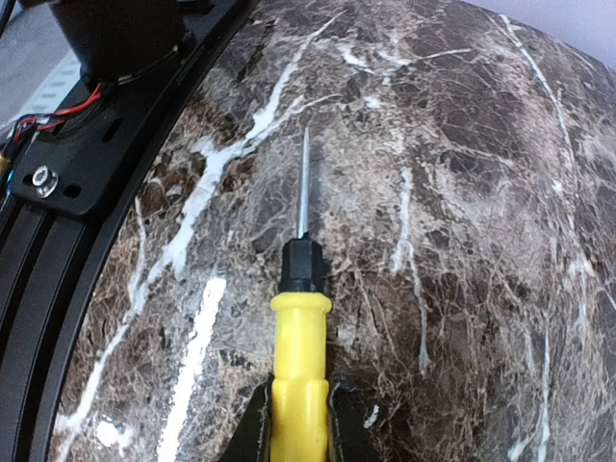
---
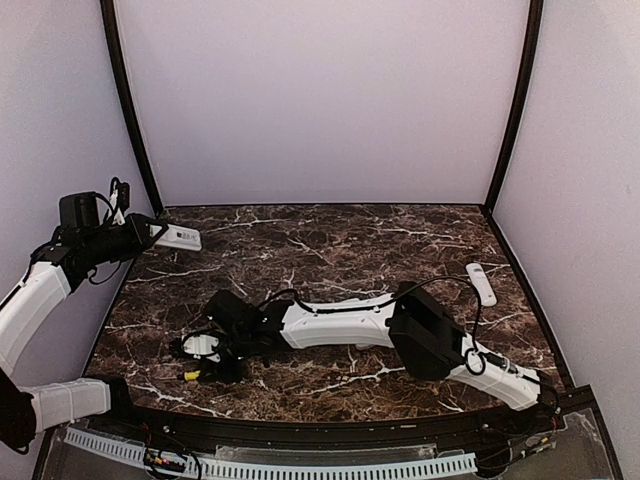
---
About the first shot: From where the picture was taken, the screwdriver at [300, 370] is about 8.8 centimetres away.
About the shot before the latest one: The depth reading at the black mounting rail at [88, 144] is 13.1 centimetres.
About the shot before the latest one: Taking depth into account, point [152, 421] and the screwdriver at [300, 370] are 5.8 centimetres apart.
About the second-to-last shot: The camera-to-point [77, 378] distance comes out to 9.8 centimetres.
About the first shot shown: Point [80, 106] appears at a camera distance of 13.6 centimetres.
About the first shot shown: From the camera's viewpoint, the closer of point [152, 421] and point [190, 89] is point [152, 421].
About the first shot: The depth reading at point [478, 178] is 13.2 centimetres.
